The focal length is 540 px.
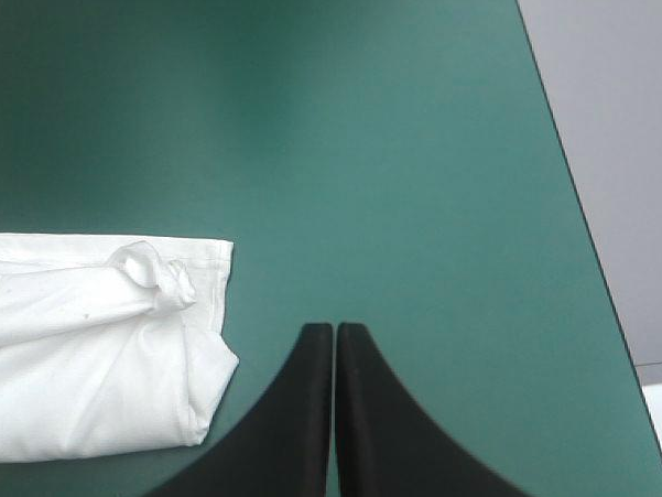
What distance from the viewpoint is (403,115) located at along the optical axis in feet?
1.495

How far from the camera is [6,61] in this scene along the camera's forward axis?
1.479 ft

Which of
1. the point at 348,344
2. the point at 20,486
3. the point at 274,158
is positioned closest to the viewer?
the point at 348,344

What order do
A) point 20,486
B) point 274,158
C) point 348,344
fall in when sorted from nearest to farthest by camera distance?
point 348,344 → point 20,486 → point 274,158

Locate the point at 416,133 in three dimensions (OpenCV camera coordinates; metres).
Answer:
(0.072, -0.096, 0.450)

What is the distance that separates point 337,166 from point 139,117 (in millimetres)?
167

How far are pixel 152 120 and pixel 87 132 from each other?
0.051 metres

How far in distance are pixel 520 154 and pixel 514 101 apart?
0.054 m

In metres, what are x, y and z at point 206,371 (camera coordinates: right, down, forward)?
(-0.081, 0.080, 0.362)

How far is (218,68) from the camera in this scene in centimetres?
46.2

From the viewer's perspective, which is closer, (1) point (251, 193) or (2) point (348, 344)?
(2) point (348, 344)

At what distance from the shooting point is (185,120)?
17.35 inches

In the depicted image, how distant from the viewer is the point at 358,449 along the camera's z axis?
7.5 centimetres

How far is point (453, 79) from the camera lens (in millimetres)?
473

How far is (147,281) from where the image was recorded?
383mm

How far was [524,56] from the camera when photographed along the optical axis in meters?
0.489

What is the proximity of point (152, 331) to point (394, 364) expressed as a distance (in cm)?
16.5

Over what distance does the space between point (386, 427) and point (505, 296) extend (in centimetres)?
34.0

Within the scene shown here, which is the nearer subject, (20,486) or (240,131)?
(20,486)

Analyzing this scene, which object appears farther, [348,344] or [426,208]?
[426,208]

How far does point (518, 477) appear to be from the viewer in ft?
1.157

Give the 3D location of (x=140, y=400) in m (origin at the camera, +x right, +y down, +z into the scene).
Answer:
(-0.120, 0.095, 0.349)

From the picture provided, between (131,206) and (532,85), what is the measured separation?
352 mm
